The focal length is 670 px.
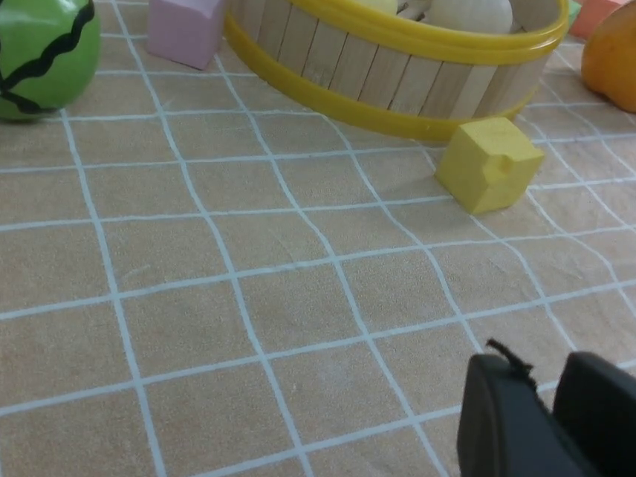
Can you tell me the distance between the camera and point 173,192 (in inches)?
11.69

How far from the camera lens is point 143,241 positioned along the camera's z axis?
271 millimetres

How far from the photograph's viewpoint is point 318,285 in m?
0.28

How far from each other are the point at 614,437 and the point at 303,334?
171 mm

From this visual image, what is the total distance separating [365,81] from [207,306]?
0.17 meters

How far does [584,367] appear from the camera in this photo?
11.0 cm

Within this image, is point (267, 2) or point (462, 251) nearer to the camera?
point (462, 251)

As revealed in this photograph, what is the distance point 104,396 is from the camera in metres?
0.22

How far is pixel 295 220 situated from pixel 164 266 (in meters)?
0.07

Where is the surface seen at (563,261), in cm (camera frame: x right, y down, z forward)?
(12.2, 1.1, 34.4)

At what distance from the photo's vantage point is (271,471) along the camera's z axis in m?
0.22

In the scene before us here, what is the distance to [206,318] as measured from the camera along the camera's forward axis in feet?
0.83

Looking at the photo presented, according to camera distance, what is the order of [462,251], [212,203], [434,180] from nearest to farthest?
[212,203], [462,251], [434,180]

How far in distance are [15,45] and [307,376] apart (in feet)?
0.56

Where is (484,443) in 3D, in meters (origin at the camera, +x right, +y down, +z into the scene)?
(0.024, 0.030, 0.102)

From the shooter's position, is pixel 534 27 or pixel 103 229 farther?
pixel 534 27

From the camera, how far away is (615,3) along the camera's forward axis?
1.800ft

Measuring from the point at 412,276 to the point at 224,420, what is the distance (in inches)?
4.55

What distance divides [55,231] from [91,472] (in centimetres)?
10.2

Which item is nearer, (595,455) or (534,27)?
(595,455)

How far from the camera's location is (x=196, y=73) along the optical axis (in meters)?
0.37

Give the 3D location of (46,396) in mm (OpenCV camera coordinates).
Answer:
(-88, 51, 214)

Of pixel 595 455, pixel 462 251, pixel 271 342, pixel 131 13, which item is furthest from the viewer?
pixel 131 13
